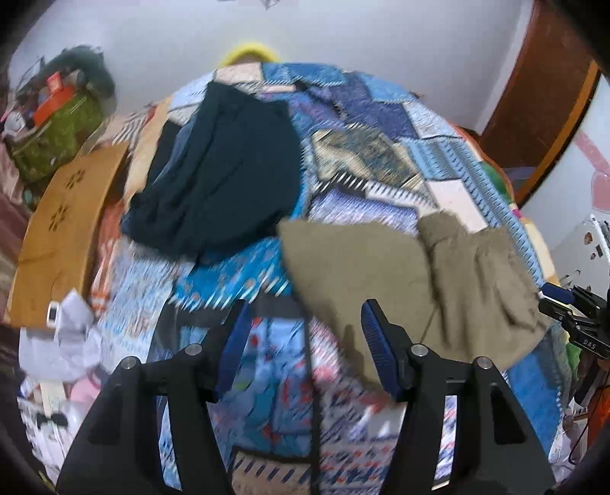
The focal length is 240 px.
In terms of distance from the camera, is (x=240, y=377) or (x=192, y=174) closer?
(x=240, y=377)

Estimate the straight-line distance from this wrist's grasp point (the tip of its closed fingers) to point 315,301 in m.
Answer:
0.050

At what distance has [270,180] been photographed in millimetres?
322

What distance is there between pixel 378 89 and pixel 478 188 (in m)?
0.392

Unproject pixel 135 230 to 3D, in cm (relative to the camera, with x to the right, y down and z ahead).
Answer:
(-22.1, -1.9, 24.6)

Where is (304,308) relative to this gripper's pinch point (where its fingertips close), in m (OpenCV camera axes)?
(-0.001, 0.017, 0.057)

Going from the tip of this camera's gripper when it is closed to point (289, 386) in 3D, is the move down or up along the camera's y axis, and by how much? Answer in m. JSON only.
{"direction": "down", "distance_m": 0.067}

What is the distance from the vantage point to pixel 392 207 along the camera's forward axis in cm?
31.2

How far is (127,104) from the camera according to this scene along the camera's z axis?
37.17 inches

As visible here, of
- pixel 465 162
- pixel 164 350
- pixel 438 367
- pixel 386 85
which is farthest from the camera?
pixel 386 85

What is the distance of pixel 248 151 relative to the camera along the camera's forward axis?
13.88 inches

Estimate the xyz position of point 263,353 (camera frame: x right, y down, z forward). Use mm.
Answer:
(-33, 84, 166)

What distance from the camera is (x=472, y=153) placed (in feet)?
1.432

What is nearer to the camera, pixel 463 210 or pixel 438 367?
pixel 438 367

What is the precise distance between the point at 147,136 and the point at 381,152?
52.8 cm

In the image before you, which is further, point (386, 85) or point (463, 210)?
point (386, 85)

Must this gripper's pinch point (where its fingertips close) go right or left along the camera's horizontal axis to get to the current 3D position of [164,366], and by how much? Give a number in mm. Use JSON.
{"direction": "left", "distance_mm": 52}

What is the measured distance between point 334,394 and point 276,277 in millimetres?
114

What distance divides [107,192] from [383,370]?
0.586 metres

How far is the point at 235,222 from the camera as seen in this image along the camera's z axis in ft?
0.970

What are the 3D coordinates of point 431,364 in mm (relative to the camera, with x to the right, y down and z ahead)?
(43, 41, 63)

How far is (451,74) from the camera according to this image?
1200 mm

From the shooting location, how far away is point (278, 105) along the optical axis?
1.306 feet

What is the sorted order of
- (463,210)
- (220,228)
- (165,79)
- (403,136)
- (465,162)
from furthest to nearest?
(165,79), (403,136), (465,162), (463,210), (220,228)

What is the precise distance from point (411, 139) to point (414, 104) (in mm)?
160

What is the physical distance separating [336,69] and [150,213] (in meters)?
0.697

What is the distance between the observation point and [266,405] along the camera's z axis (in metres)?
0.139
